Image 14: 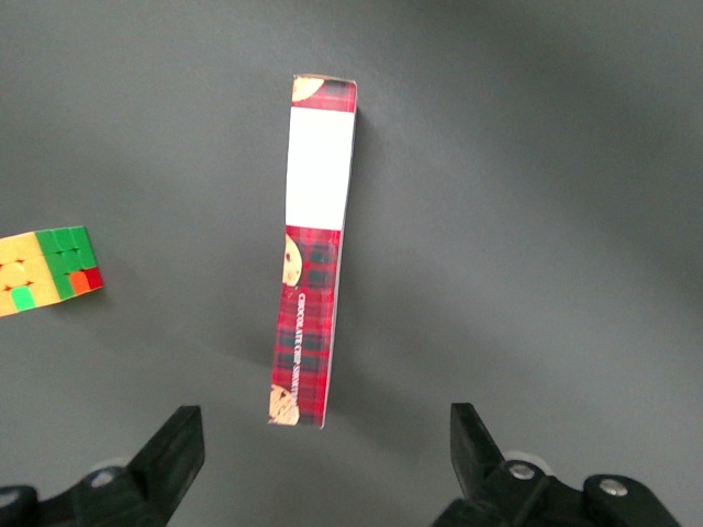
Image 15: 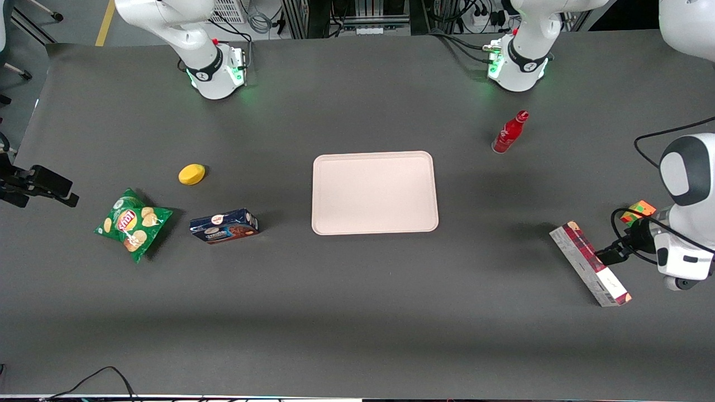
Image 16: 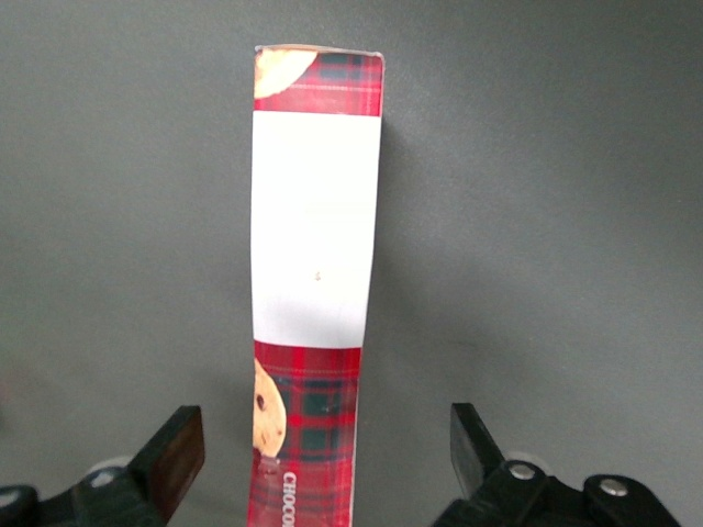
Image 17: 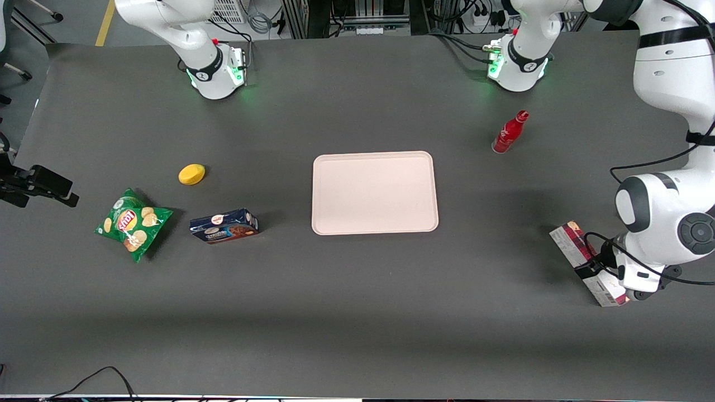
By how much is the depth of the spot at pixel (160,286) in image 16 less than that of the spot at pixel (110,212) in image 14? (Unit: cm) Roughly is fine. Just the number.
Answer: 13
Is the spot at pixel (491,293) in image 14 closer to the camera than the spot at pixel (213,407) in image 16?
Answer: Nope
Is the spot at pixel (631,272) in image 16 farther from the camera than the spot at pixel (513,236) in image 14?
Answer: Nope
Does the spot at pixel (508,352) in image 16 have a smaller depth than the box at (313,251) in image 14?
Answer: Yep
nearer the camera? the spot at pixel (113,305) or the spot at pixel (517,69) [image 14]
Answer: spot at pixel (517,69)
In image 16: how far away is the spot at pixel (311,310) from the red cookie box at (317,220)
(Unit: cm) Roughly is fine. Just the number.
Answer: 3
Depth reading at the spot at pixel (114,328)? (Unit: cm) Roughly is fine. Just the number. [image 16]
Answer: 24
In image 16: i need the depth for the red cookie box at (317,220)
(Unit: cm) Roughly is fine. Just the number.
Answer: 13
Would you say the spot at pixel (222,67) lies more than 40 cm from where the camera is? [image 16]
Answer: Nope
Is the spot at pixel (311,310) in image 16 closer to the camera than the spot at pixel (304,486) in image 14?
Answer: Yep
